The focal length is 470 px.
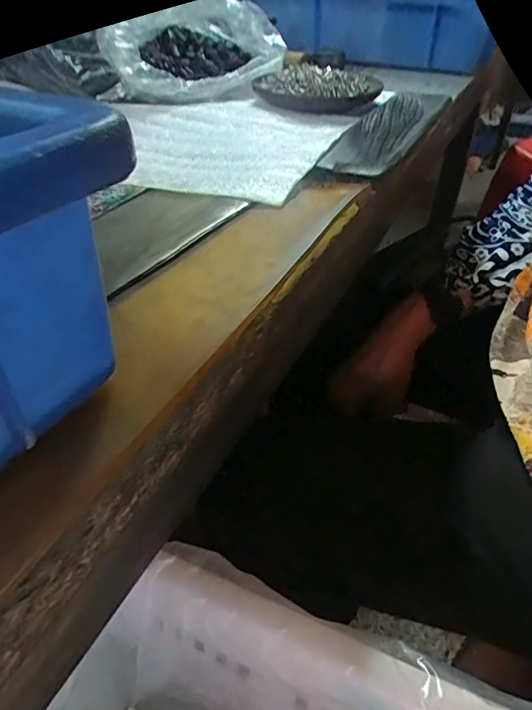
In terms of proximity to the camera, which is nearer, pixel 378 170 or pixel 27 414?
pixel 27 414

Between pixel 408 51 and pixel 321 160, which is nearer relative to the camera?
pixel 321 160

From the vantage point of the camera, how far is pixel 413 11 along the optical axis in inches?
22.47

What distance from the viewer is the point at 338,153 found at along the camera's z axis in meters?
0.305

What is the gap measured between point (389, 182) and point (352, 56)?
0.387 metres

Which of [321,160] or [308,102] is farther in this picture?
[308,102]

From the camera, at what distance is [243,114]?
40.0 cm

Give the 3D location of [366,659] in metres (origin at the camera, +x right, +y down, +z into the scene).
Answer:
(0.042, 0.127, 0.198)

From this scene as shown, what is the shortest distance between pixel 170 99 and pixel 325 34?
0.287 meters

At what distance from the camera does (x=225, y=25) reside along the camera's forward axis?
0.516 meters

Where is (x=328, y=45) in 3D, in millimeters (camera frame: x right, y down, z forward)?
(78, -385, 590)

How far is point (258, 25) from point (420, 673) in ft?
1.950

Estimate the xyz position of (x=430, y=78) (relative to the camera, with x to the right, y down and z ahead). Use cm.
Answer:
(18.8, -31.6, 54.2)

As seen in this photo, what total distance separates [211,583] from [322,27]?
25.94 inches

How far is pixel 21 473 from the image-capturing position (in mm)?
122

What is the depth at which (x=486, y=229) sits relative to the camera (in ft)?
1.357

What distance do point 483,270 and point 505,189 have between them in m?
0.549

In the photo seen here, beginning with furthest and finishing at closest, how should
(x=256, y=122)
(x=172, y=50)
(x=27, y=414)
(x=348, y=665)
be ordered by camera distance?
1. (x=172, y=50)
2. (x=256, y=122)
3. (x=348, y=665)
4. (x=27, y=414)

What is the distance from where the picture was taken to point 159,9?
47.6 centimetres

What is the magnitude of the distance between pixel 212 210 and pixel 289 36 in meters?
0.482

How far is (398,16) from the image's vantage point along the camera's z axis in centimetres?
57.9

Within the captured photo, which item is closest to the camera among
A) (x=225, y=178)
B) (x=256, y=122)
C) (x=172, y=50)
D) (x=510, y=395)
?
(x=225, y=178)

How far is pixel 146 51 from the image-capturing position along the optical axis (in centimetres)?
44.6
